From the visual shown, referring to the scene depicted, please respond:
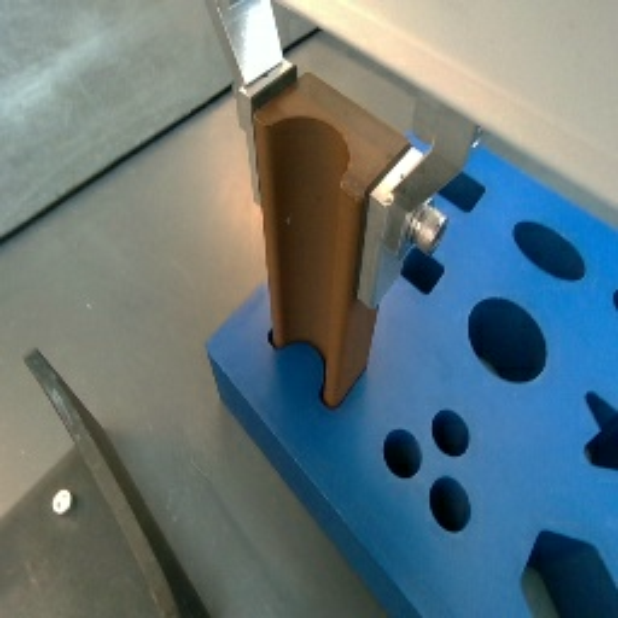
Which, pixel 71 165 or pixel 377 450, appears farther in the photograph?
pixel 71 165

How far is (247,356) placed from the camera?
0.194 meters

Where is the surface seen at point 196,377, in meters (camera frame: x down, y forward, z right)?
(0.034, 0.245, -0.068)

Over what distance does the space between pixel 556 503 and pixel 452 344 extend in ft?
0.226

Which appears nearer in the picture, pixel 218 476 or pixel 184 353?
pixel 218 476

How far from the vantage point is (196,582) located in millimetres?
192

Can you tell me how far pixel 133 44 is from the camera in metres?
0.346

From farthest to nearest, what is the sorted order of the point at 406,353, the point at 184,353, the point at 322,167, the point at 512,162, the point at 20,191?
the point at 512,162
the point at 20,191
the point at 184,353
the point at 406,353
the point at 322,167

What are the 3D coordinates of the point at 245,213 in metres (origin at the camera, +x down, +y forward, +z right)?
(-0.059, 0.312, -0.047)

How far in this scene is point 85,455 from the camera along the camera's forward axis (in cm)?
16.2

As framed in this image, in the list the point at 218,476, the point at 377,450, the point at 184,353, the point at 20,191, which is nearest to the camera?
the point at 377,450

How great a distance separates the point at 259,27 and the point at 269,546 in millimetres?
181

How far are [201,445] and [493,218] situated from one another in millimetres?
212

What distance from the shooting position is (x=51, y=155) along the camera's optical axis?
0.314 metres

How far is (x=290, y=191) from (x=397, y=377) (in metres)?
0.095

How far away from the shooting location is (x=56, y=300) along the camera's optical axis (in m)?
0.272

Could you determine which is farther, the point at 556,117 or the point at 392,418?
the point at 392,418

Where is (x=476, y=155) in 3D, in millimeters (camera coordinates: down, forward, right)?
(-83, 271, 127)

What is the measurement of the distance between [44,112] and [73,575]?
27.6 cm

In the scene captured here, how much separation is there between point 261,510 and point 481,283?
15.8 centimetres

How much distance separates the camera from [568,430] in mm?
177

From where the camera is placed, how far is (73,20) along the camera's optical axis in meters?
0.322

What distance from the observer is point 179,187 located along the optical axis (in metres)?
0.326
